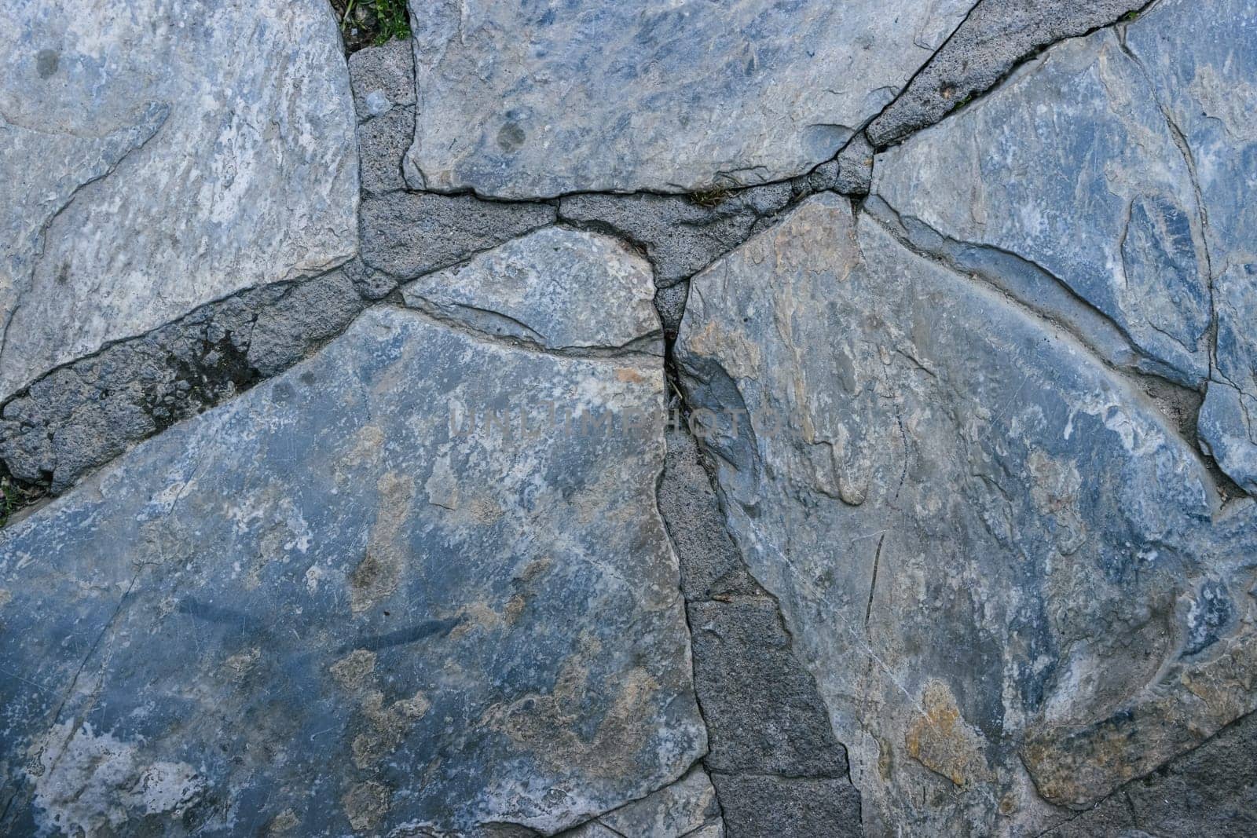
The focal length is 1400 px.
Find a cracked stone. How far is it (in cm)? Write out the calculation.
Position in the image: (1074, 194)
Edge pixels: (965, 108), (1210, 309)
Size in the image = √((1210 − 965)² + (309 − 108)²) = 317 px
Actual size ≈ 14.0 cm
Depth = focal length × actual size ÷ size in the image = 1400 × 14.0 ÷ 317 = 61.8 cm
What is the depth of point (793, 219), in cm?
63.5
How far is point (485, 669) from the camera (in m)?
0.627
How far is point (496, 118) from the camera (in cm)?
62.7
